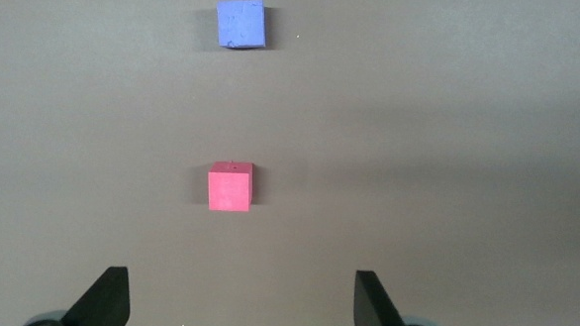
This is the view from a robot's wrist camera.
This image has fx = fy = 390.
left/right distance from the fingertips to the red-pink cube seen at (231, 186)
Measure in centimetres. Seen from the wrist camera, the red-pink cube seen at (231, 186) is offset from the fingertips by 4.2 cm to the left.
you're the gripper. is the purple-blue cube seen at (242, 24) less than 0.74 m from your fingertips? yes
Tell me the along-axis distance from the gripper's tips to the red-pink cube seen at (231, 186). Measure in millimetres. The axial distance from the jaws to the red-pink cube seen at (231, 186) is 399 mm.
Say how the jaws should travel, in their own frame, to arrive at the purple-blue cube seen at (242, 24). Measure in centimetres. The fingertips will meet the purple-blue cube seen at (242, 24) after a gripper-frame move of 2.2 cm to the left, 19.5 cm up and 36.9 cm forward.
